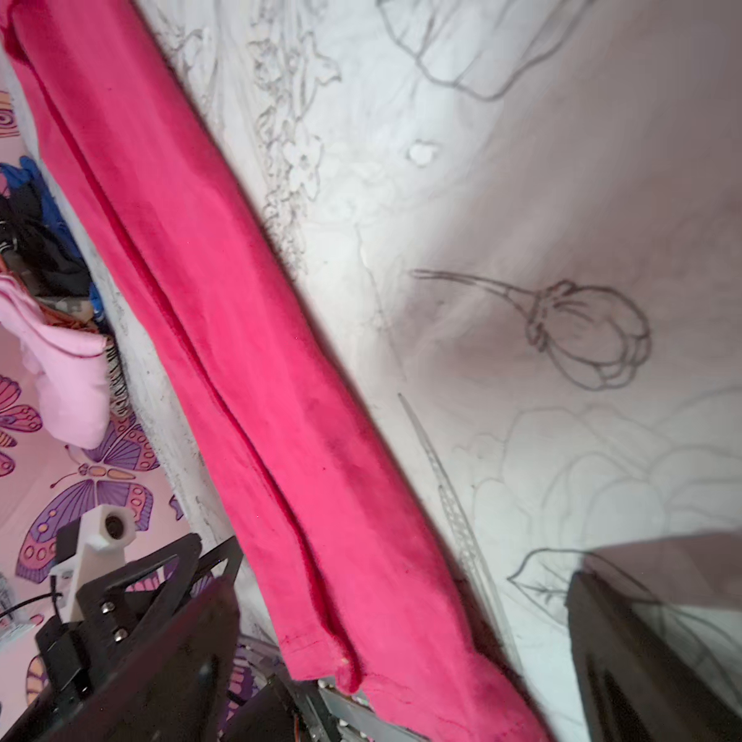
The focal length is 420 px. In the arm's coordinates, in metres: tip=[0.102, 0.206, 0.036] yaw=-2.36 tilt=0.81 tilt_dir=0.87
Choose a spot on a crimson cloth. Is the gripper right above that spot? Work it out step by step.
Crimson cloth: pixel (334, 532)
Spot straight below the gripper: (490, 520)
Offset right in the image ≈ -0.067 m
Offset up in the image ≈ -0.056 m
Image right, in the arm's axes = (cos(yaw), sin(yaw)) = (cos(-2.36), sin(-2.36)) = (-0.710, -0.704)
Image up, in the arm's axes = (-sin(yaw), cos(yaw)) = (0.704, -0.710)
Move = offset right × image right + offset up × image up = -0.067 × (-0.710, -0.704) + (-0.056) × (0.704, -0.710) = (0.008, 0.087) m
New position = tip + move = (0.102, 0.206) + (0.008, 0.087) = (0.110, 0.293) m
Distance to move = √(0.008² + 0.087²) = 0.087 m
Lined up (within 0.02 m)? 0.087 ≥ 0.02, so no
